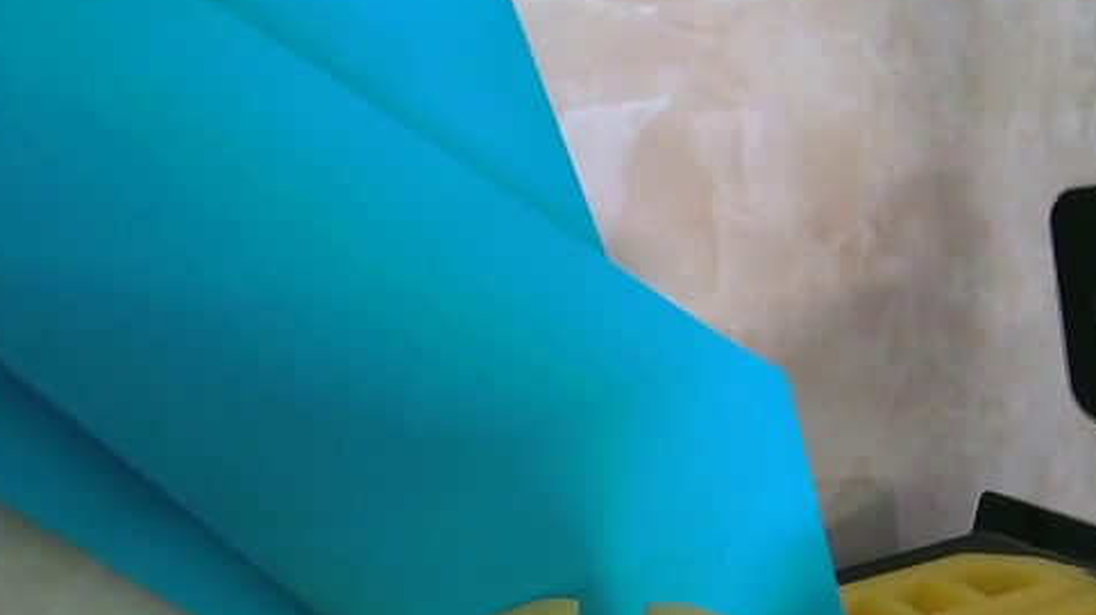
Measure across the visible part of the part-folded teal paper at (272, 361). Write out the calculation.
Actual size ≈ 3.8 cm
Endpoints: (169, 494), (440, 147)
Size in the image = √((440 - 169)² + (494 - 147)²) = 440 px
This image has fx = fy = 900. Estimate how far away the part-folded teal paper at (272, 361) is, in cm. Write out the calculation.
Distance = focal length · actual size / size in the image = 900 · 3.8 / 440 = 7.8 cm
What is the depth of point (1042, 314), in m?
0.232
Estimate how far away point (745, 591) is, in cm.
10.3
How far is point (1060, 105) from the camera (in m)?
0.243
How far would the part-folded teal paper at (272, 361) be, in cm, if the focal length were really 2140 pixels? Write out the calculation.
Distance = focal length · actual size / size in the image = 2140 · 3.8 / 440 = 18.5 cm
